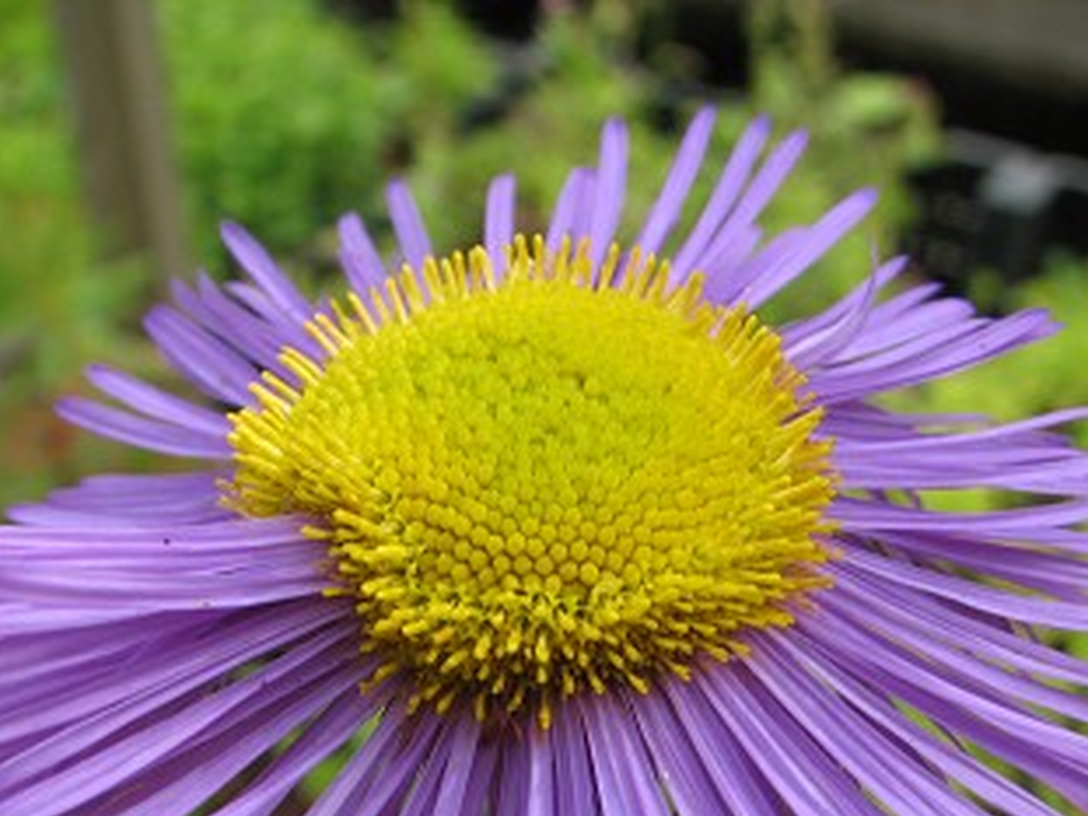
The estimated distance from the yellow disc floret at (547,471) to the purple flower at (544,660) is 6 millimeters.
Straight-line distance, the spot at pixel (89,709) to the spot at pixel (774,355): 27 millimeters.
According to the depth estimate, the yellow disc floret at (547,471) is 85 millimeters from the camera.
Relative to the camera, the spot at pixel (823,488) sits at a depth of 86 millimeters.
